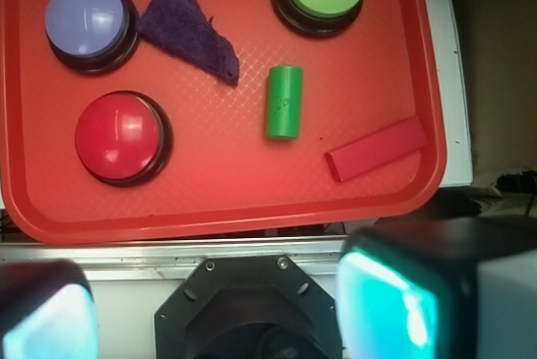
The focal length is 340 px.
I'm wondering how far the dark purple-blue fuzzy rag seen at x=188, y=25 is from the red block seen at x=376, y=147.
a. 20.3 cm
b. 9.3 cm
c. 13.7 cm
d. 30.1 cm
a

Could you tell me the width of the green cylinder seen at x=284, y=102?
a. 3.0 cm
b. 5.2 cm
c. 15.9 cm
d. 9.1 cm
a

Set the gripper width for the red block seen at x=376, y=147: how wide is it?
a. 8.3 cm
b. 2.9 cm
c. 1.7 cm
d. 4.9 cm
b

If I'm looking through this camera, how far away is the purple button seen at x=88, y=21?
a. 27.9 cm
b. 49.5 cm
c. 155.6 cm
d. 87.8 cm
a

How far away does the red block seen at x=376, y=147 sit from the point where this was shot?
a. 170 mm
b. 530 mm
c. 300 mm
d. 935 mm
c

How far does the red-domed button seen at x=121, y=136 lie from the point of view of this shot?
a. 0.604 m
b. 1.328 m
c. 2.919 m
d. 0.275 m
d

